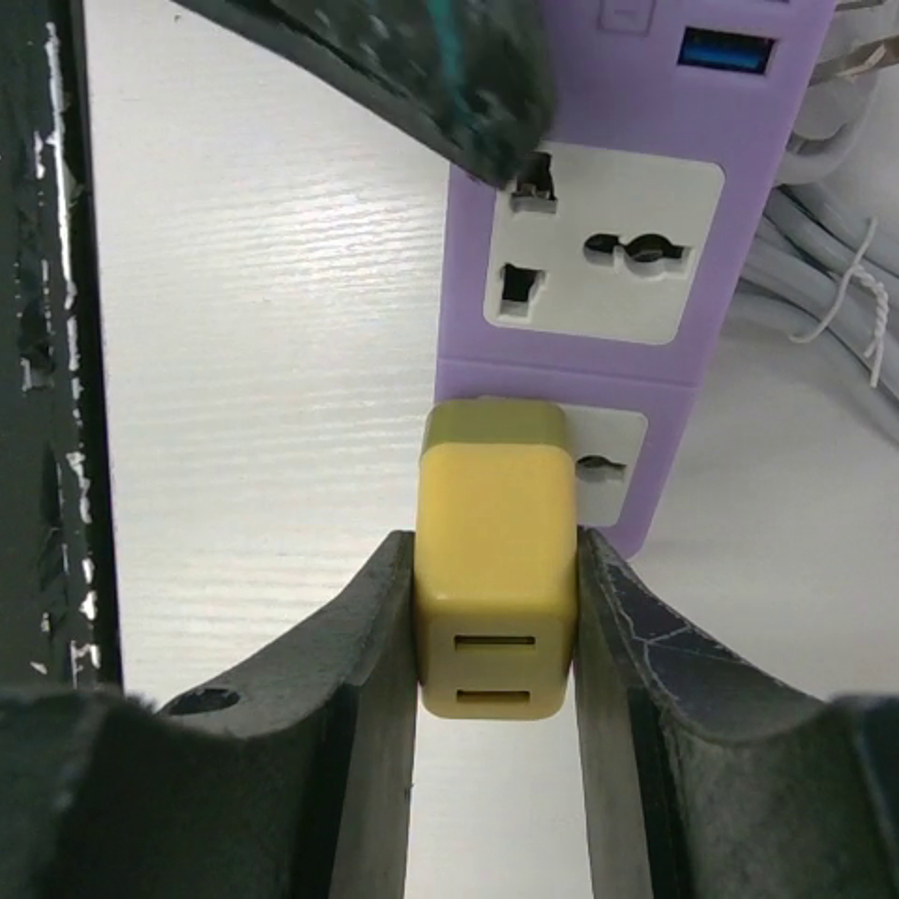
**If a scanner read the photo column by column starting from the left, which would it reach first: the purple power strip or the yellow plug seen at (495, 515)?
(A) the yellow plug (B) the purple power strip**
A

**Which has fewer pixel columns between it and the image's right edge: the yellow plug or the purple power strip?
(A) the purple power strip (B) the yellow plug**
A

